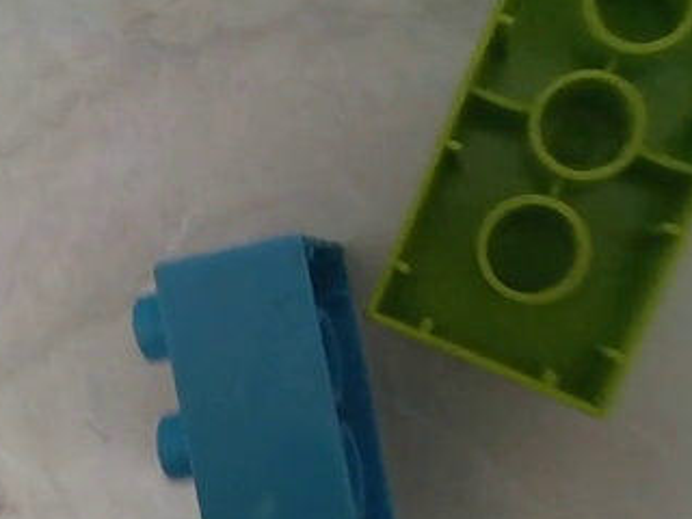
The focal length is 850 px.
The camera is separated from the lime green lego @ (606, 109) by 10.9 centimeters.
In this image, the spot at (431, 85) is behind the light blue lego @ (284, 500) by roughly 3.0 centimeters.
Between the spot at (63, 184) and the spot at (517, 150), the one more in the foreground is the spot at (517, 150).
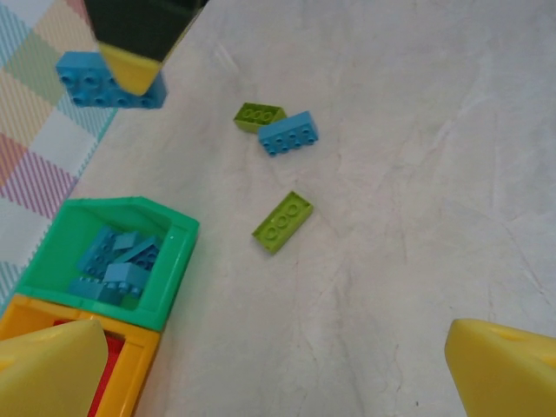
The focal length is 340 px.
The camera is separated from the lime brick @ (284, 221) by 35.1 centimeters.
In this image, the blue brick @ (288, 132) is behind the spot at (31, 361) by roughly 31.4 centimeters.
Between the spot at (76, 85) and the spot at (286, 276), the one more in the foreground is the spot at (76, 85).
